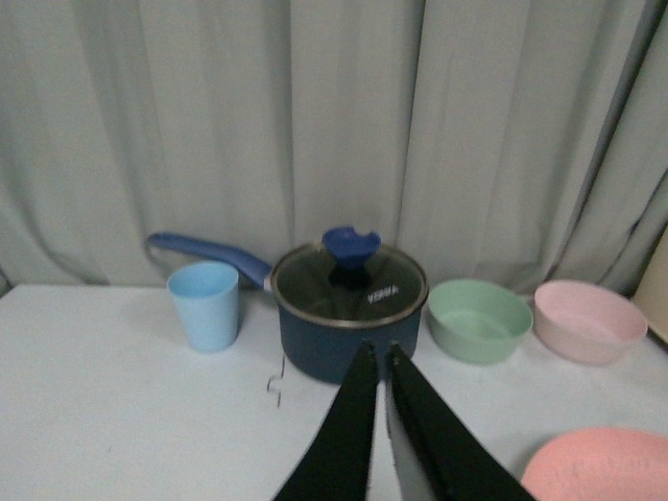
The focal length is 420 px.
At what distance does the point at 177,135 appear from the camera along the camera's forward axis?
0.45 m

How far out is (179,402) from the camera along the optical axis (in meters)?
0.42

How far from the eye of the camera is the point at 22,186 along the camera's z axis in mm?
494

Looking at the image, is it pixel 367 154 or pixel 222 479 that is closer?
pixel 222 479

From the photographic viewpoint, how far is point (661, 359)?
1.597ft

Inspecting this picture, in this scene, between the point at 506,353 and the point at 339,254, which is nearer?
the point at 339,254

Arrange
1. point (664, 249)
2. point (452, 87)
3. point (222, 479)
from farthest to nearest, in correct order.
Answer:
point (664, 249)
point (452, 87)
point (222, 479)

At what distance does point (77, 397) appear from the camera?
0.42 m

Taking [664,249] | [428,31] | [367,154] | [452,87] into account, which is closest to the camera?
[428,31]

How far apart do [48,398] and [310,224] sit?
332 millimetres

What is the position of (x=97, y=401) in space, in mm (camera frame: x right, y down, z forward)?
(-240, 147, 419)

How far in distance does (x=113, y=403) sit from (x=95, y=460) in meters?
0.07

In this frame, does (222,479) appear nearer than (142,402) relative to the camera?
Yes

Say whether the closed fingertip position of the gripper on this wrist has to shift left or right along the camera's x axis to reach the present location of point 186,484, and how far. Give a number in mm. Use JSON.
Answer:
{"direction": "left", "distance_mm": 131}

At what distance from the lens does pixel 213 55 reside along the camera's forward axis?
40.6 cm

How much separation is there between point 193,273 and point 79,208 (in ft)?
0.53

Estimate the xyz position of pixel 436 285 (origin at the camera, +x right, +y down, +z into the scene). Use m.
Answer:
(0.140, 0.039, 0.566)

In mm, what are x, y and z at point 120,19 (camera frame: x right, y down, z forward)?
(-207, -231, 401)

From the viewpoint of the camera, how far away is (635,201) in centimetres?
49.8

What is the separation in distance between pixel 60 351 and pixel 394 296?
15.41 inches

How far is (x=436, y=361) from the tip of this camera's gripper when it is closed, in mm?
403

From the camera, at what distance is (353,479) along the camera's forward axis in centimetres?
6.1

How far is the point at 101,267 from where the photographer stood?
563 mm

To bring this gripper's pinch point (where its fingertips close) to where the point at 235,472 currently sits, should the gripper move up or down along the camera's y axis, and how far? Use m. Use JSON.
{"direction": "down", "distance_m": 0.162}

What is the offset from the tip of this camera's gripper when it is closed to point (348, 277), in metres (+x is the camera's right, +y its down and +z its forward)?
(0.007, 0.000, 0.343)

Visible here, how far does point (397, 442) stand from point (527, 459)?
351mm

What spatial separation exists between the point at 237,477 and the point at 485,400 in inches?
10.00
